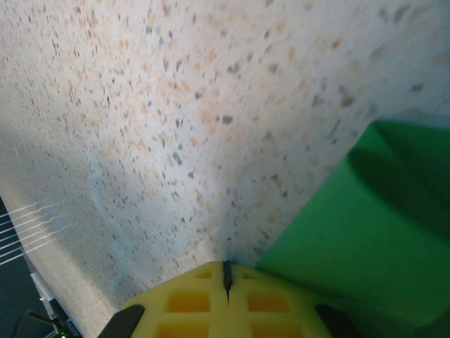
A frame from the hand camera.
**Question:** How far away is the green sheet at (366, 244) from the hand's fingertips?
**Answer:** The Euclidean distance from the gripper fingertips to the green sheet at (366, 244) is 5.0 centimetres.

